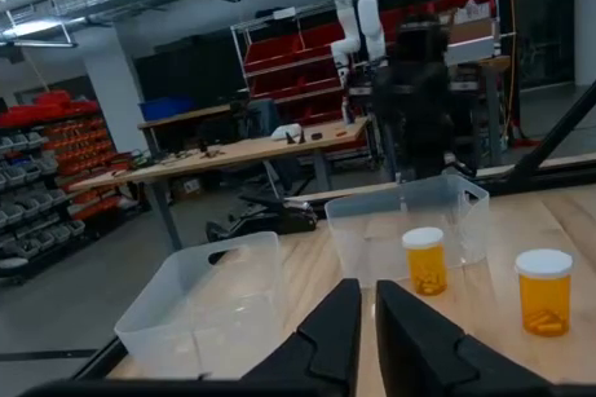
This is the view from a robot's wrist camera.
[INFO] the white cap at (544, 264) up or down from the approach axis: Down.
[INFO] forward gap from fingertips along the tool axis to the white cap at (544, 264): 23 cm.
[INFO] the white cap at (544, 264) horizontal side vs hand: Right.
